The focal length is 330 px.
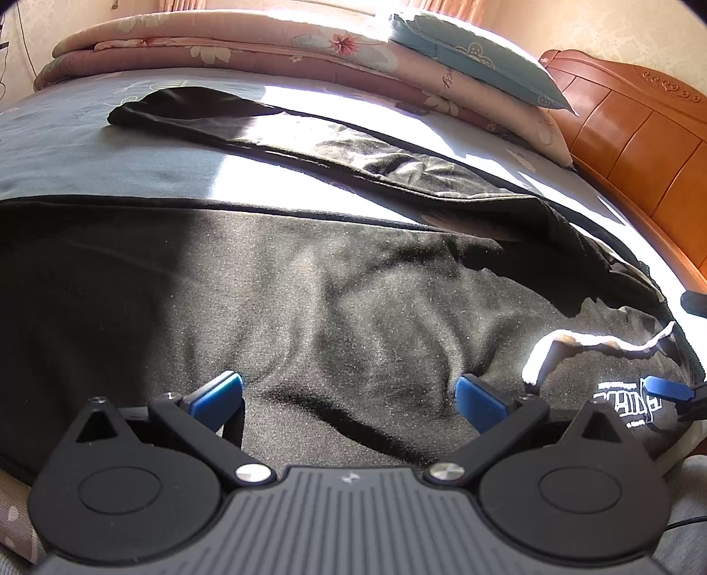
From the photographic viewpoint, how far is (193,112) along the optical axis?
362mm

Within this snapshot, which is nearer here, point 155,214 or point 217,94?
point 155,214

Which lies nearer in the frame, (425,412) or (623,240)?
(425,412)

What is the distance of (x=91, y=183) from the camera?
217 mm

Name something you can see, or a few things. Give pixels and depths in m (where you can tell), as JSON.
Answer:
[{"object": "black hooded sweatshirt", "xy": [309, 283], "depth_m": 0.199}, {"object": "teal pillow", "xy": [473, 58], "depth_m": 0.744}, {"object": "wooden headboard", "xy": [636, 146]}]

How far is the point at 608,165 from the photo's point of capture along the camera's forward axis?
0.881 meters

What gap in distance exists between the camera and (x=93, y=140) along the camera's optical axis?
27.3 centimetres

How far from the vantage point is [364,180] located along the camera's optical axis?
30.3cm

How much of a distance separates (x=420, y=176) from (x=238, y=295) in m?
0.291

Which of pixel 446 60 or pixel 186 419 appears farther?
pixel 446 60

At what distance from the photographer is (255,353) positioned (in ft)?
0.516

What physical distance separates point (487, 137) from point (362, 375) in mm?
915

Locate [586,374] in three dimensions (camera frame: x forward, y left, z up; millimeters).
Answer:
(210, -190, -61)

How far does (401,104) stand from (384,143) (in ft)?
1.526

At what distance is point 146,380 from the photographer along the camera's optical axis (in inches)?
5.12

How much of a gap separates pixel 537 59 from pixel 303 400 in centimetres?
226.3

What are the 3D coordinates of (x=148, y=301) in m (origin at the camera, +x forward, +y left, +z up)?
(0.157, 0.110, -0.002)

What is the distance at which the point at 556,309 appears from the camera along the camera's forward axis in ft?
0.844
